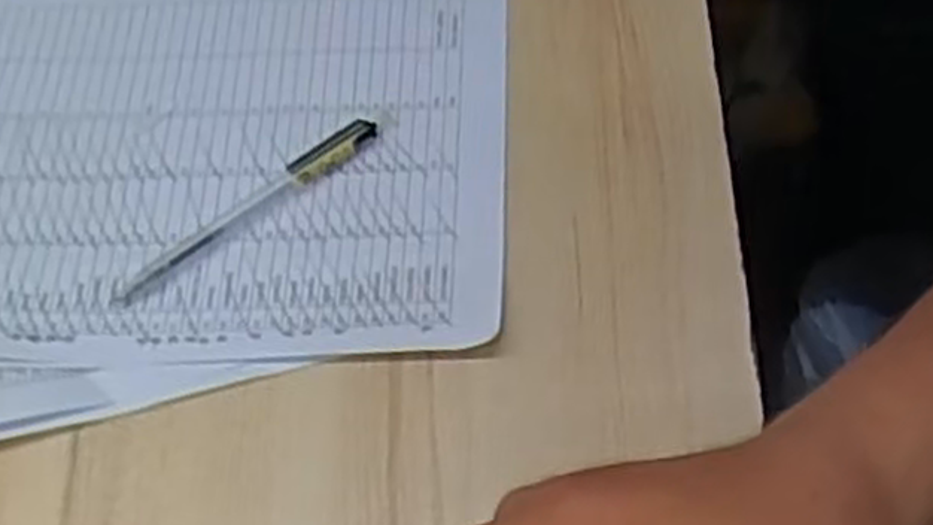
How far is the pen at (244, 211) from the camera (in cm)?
49.7
